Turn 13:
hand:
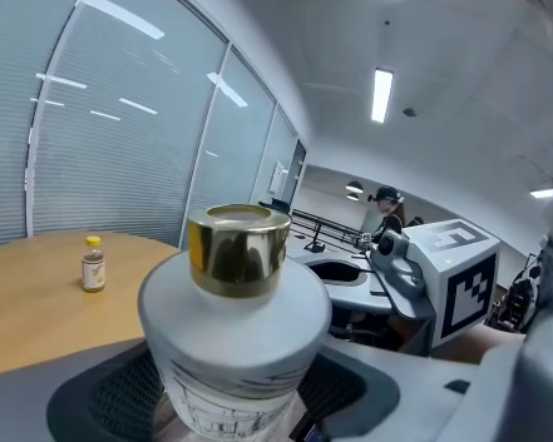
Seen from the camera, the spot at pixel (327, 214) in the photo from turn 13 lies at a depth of 18 feet.
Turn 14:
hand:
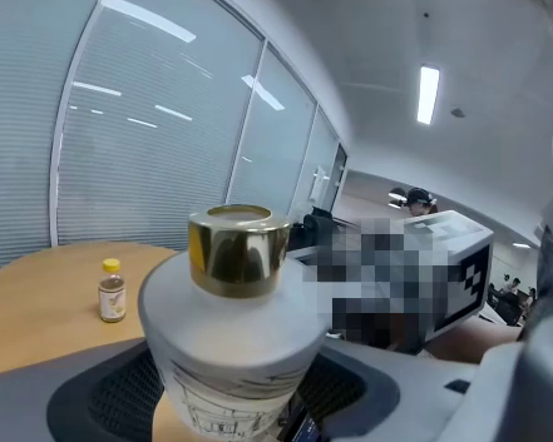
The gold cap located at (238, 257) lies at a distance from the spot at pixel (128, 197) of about 4 feet.
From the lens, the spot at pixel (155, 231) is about 3 feet away.
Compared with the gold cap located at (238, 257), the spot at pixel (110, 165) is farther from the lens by 2 feet.
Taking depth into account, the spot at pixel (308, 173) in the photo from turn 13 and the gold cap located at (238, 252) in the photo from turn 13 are 17 feet apart.
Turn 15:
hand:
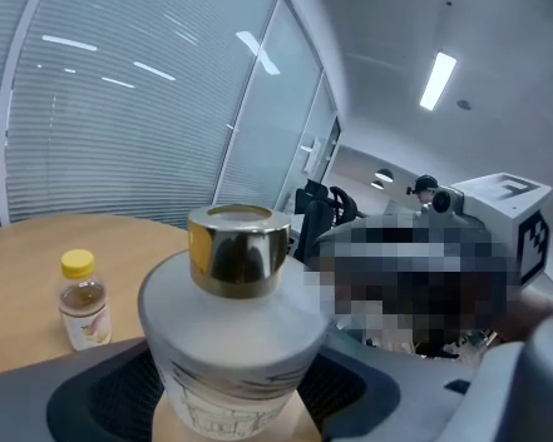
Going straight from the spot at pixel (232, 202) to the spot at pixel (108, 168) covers 3 feet.
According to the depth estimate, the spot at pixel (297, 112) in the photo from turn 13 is 10 feet from the camera.
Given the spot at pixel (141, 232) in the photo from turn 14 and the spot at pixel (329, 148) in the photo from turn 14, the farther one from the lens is the spot at pixel (329, 148) in the photo from turn 14.
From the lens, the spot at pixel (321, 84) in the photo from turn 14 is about 7 feet away.
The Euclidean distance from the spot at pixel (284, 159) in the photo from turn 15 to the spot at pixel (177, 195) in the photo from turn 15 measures 4 feet.
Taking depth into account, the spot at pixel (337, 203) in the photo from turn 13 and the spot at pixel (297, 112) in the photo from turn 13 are 10 feet apart.
